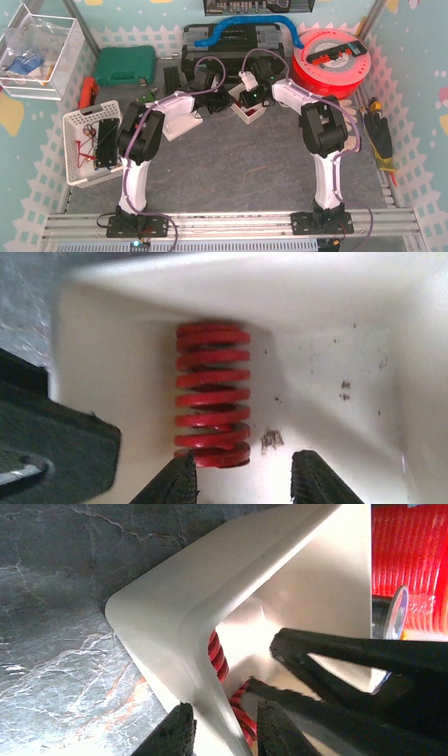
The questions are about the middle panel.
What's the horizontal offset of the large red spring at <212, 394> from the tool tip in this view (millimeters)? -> Left by 9mm.
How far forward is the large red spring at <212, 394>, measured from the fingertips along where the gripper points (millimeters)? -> 32mm.
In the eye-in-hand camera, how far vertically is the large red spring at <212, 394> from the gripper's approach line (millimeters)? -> Up by 6mm.
